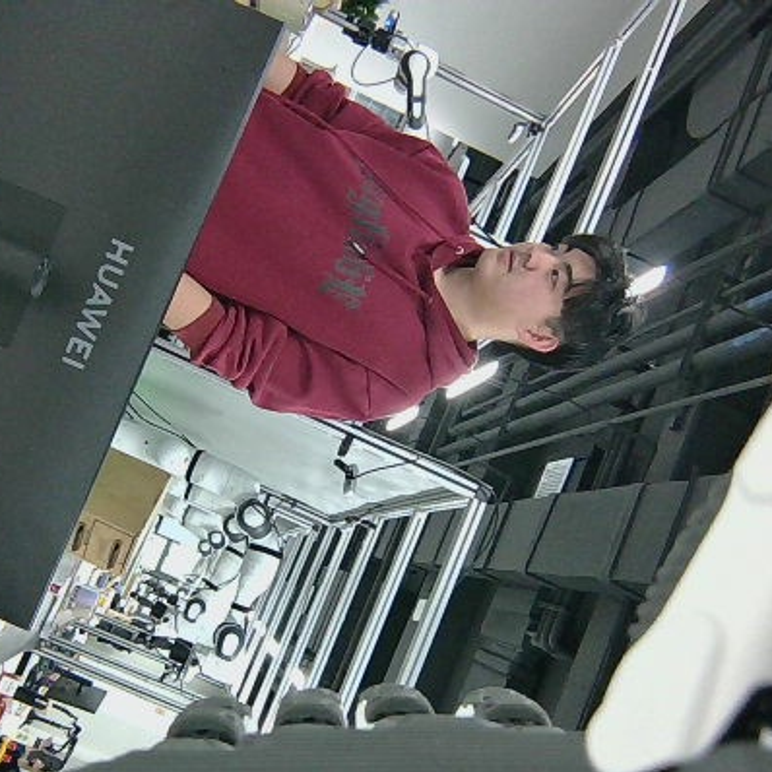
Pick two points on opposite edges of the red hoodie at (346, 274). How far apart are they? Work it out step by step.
True size ~ 49.1 cm
Edges: (288, 409), (407, 135)
Size in the image = sqrt((407 - 288)**2 + (409 - 135)**2) = 299 px
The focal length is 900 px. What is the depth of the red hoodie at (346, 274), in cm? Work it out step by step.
Distance = focal length * true size / size in the image = 900 * 49.1 / 299 = 147.8 cm
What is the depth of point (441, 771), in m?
0.11
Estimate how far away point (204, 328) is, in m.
1.38
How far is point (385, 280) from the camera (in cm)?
144.7
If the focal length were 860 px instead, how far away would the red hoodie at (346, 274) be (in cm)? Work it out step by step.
Distance = focal length * true size / size in the image = 860 * 49.1 / 299 = 141.2 cm
